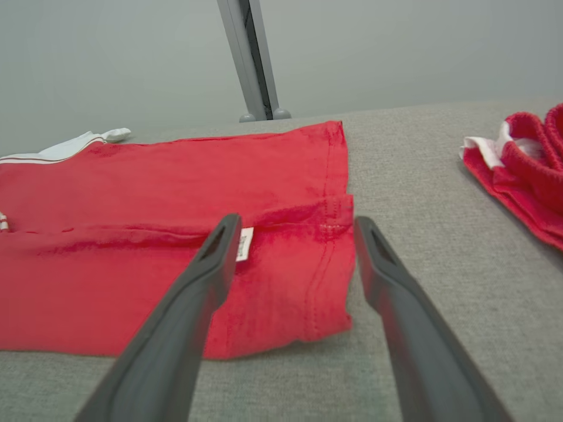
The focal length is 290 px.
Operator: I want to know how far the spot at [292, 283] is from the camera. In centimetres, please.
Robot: Close to 15.6 centimetres.
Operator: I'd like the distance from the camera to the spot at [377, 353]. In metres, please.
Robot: Maybe 0.129 metres.
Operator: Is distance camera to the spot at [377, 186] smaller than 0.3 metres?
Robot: yes
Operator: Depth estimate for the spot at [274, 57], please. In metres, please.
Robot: Close to 0.561 metres.
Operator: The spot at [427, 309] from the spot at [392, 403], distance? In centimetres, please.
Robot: Straight line: 7.4 centimetres.
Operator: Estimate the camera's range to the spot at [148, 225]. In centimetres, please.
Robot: Close to 20.8 centimetres.
